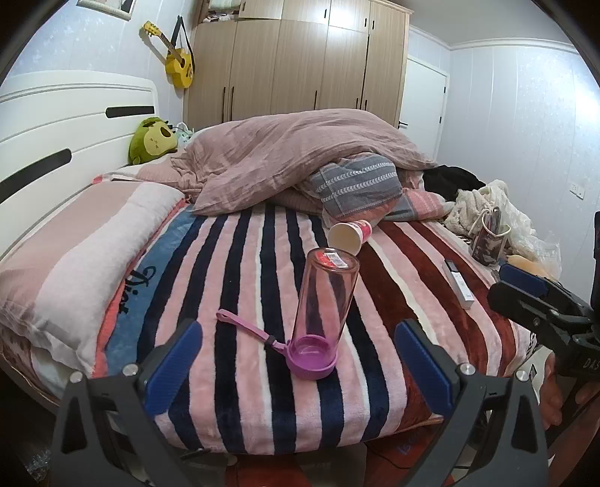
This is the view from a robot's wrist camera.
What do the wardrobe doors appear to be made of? Wood or wood-effect panels
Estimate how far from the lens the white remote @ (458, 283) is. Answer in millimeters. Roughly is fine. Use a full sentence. Along the camera's viewing axis, the white remote @ (458, 283) is 432 mm out.
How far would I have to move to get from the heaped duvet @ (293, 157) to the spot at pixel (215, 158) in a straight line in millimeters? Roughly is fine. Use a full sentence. In the real scene, the heaped duvet @ (293, 157) and the spot at pixel (215, 158) are separated by 309 mm, point to point.
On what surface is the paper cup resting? A bed with striped bedding
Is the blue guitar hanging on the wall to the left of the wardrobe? The guitar hanging there is yellow, not blue.
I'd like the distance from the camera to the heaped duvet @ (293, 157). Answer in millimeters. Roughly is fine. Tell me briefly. The heaped duvet @ (293, 157) is at a depth of 644 mm.
